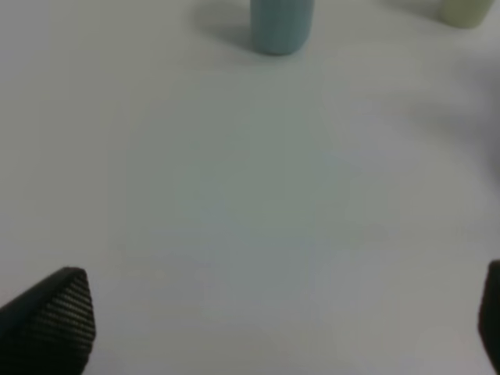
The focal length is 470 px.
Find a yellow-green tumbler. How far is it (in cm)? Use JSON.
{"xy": [469, 12], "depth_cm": 48.5}
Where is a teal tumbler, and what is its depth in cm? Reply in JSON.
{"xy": [280, 23], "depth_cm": 44.1}
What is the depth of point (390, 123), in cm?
42.2
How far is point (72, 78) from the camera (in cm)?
46.6
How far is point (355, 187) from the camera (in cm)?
37.8
